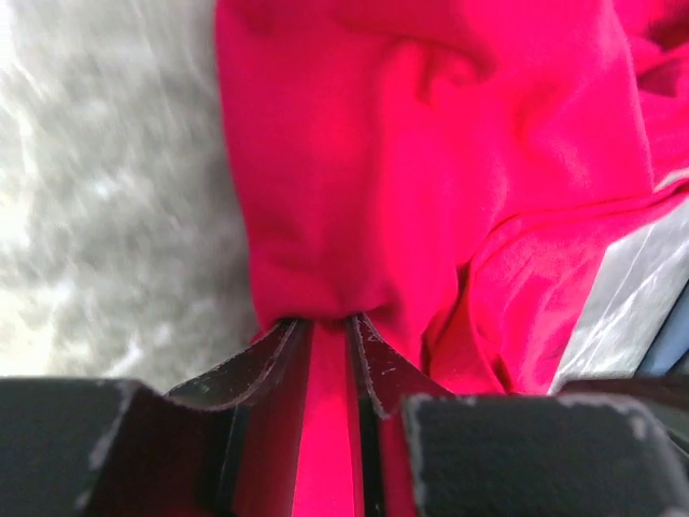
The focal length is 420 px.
lateral gap to the shirt at <431, 162> - right 35 mm
gripper advance to level with the shirt at <431, 162> - 34 mm
